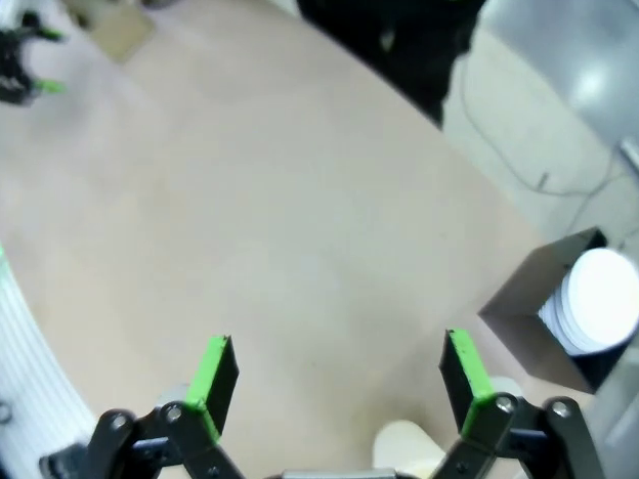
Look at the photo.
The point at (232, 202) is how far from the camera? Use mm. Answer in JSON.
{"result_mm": 449}
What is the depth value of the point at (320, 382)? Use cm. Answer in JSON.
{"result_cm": 40.4}
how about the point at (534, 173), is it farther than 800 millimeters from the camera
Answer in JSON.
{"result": true}
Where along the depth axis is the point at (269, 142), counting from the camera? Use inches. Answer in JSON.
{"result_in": 18.1}
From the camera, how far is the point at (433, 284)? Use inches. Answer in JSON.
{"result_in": 16.4}
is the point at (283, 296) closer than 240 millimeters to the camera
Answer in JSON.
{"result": false}
